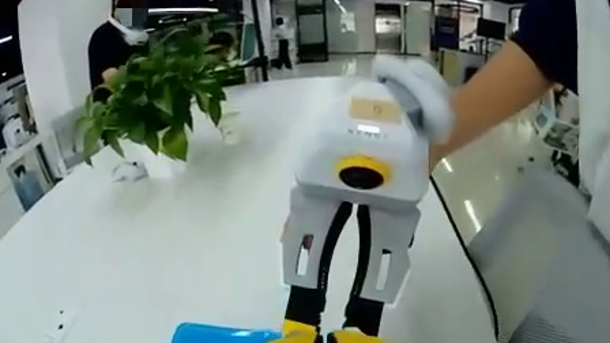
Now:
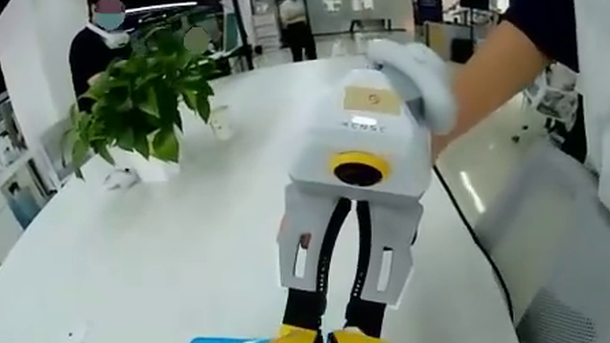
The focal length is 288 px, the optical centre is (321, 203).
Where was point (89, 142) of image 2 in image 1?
[101, 131]
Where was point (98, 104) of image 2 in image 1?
[114, 95]
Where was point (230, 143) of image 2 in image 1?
[238, 148]
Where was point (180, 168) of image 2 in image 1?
[187, 166]
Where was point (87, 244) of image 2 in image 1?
[89, 229]
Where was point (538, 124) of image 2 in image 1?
[544, 156]
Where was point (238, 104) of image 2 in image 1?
[249, 111]
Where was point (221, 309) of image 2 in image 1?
[211, 302]
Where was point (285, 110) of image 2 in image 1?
[294, 123]
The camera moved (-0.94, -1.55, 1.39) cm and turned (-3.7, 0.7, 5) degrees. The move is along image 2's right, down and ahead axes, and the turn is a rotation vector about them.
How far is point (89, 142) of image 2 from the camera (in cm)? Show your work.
Same point in image 1: (101, 131)
Lens distortion: too large to triangulate
Estimated depth ≈ 43.7 cm
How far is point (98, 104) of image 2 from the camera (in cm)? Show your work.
Same point in image 1: (114, 95)
Lens distortion: too large to triangulate
Estimated depth ≈ 42.7 cm
